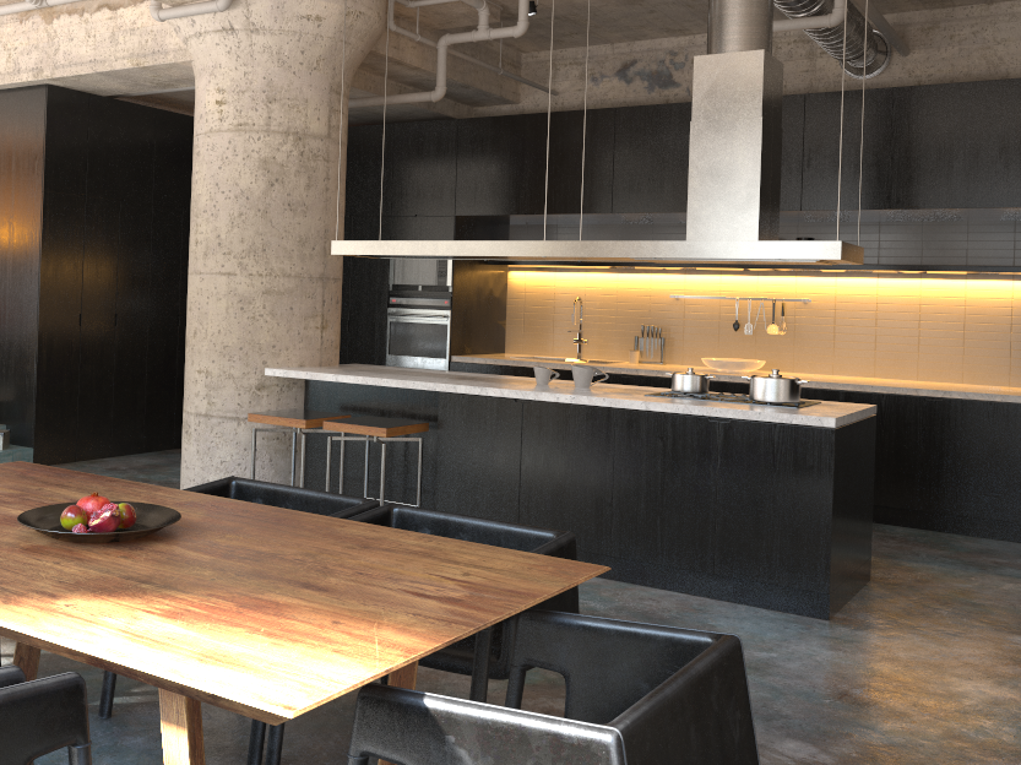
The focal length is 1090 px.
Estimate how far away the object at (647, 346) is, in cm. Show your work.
Endpoints: (648, 325), (648, 362)
True span ≈ 32.0 cm
Span in pixels = 362 - 325 = 37 px
Depth = focal length · true span / span in pixels = 1090 · 32.0 / 37 = 942.7 cm
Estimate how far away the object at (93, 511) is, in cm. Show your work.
Endpoints: (83, 513), (109, 500)
True span ≈ 8.0 cm
Span in pixels = √((109 - 83)² + (513 - 500)²) = 29 px
Depth = focal length · true span / span in pixels = 1090 · 8.0 / 29 = 300.7 cm
